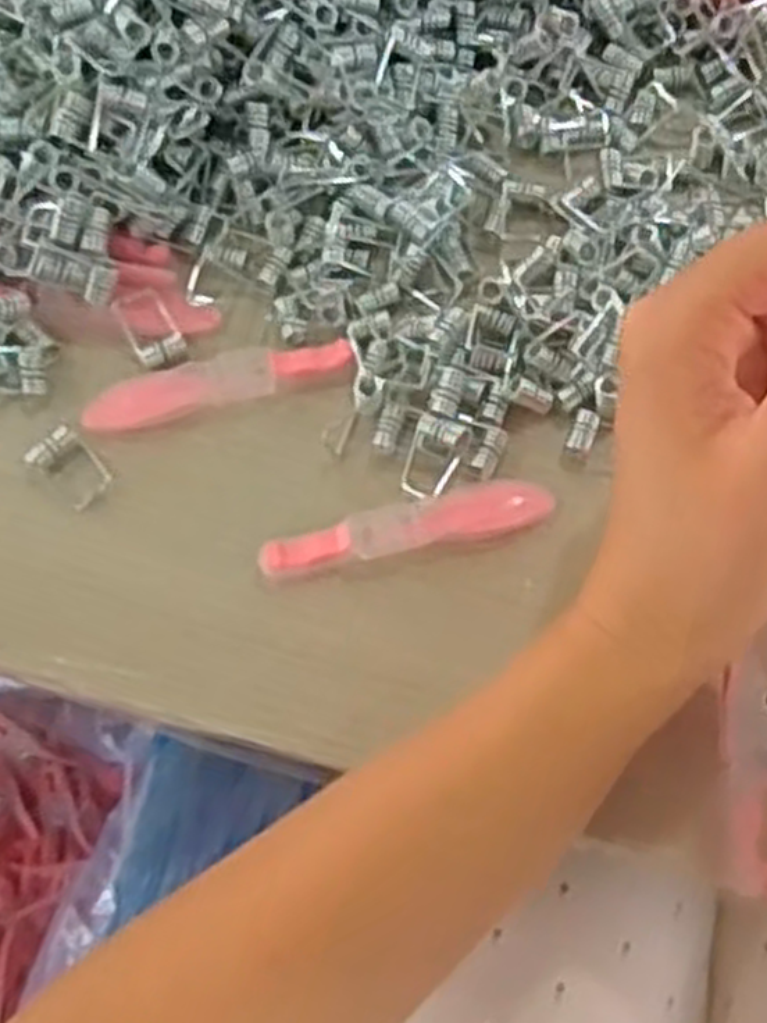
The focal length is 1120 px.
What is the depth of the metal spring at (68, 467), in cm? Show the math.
Endpoints: (41, 438), (98, 501)
True size ≈ 2.4 cm
Apparent size = √((98 − 41)² + (501 − 438)²) = 85 px
Distance = focal length × true size / apparent size = 1120 × 2.4 / 85 = 31.6 cm
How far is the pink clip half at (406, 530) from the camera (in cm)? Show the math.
Endpoints: (256, 561), (553, 496)
True size ≈ 8.4 cm
Apparent size = √((553 − 256)² + (561 − 496)²) = 304 px
Distance = focal length × true size / apparent size = 1120 × 8.4 / 304 = 30.9 cm
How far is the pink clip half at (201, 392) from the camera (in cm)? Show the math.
Endpoints: (81, 418), (351, 347)
True size ≈ 8.1 cm
Apparent size = √((351 − 81)² + (418 − 347)²) = 279 px
Distance = focal length × true size / apparent size = 1120 × 8.1 / 279 = 32.5 cm
